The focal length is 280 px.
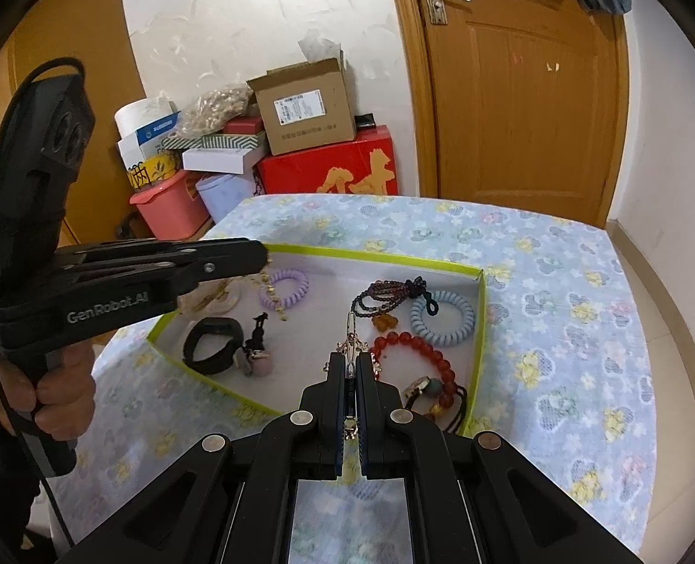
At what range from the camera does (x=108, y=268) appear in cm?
7.8

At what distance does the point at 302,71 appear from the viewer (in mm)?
568

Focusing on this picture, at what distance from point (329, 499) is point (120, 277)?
0.163m

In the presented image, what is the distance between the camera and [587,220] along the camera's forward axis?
2.924 feet

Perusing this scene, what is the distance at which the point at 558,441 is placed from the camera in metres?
0.126

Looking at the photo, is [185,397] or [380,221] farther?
[380,221]

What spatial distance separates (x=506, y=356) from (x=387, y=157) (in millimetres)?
688

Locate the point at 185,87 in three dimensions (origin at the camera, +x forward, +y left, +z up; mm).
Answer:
(711, 578, 707)

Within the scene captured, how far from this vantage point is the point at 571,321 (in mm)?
188

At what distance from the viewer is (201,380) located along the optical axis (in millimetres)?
204

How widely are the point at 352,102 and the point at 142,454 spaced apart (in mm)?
959

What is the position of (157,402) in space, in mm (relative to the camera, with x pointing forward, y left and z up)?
(203, 178, -111)

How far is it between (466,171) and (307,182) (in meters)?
0.532

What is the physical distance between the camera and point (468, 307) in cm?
21.2

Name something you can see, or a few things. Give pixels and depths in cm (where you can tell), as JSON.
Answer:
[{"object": "green tray", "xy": [480, 331], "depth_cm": 17.6}, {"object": "rose-gold bracelet", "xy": [350, 345]}]

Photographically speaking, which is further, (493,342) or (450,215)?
(450,215)

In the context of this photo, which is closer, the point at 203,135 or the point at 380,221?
the point at 380,221

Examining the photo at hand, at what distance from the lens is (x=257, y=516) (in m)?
0.037
